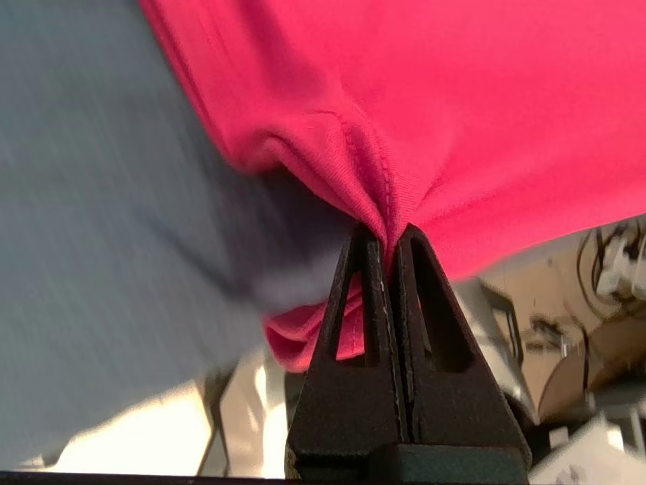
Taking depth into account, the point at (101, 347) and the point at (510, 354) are 27.7in apart.
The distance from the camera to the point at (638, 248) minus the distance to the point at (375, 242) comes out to 39.9in.
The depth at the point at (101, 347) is 7.5in.
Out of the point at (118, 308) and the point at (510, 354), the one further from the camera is the point at (510, 354).
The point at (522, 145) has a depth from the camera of 8.0in.
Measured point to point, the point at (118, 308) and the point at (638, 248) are 52.4in apart.
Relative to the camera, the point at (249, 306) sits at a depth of 8.4in.
